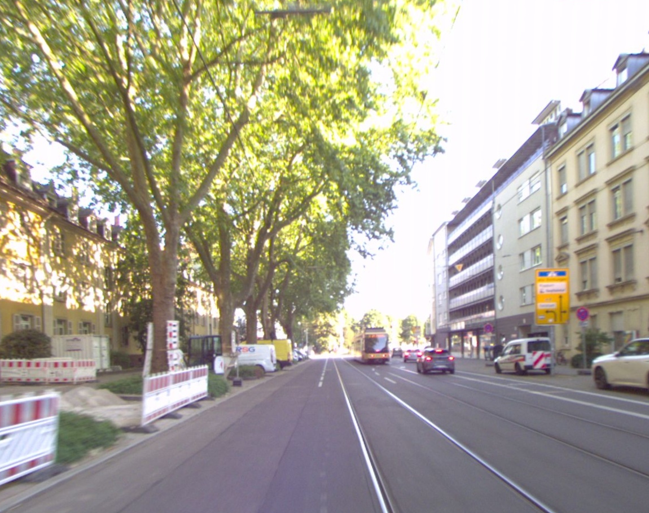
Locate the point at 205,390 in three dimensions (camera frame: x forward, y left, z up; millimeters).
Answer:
(15968, 3792, -4347)

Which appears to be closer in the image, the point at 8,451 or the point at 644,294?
the point at 8,451

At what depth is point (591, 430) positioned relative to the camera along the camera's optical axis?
8.83 metres

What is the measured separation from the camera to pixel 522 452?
7.22 meters

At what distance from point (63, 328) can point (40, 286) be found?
457 cm

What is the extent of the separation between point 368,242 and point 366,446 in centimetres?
3137

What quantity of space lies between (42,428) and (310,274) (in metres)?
45.9

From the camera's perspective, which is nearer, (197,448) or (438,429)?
(197,448)

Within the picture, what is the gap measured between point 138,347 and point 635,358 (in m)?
41.1

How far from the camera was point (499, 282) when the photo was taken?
47.1 m

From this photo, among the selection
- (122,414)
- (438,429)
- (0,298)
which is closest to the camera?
(438,429)

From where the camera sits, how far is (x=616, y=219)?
2858 centimetres

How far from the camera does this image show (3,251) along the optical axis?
91.0ft

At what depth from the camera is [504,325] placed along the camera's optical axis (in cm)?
4532

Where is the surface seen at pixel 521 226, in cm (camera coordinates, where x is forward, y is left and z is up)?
(4259, -1602, 209)

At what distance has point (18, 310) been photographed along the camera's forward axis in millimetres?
28345

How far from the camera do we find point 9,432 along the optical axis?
568cm

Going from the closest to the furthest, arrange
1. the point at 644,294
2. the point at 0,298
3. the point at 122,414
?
the point at 122,414 → the point at 644,294 → the point at 0,298

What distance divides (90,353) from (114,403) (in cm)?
1591

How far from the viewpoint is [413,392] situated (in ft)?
55.2

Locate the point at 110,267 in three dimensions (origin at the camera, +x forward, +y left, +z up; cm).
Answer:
(4171, 1698, -122)

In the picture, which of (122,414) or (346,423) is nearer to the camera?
(346,423)

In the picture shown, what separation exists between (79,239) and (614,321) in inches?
1370
